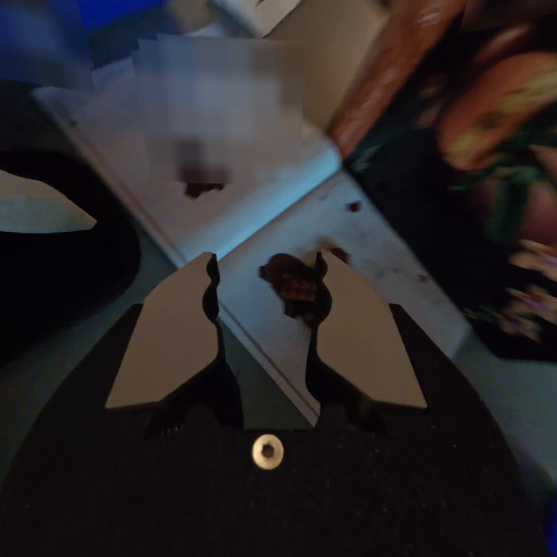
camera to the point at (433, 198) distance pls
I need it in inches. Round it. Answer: The point at (433, 198) sits about 8in away.
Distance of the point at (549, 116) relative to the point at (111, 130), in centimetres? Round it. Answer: About 28cm, straight-line.
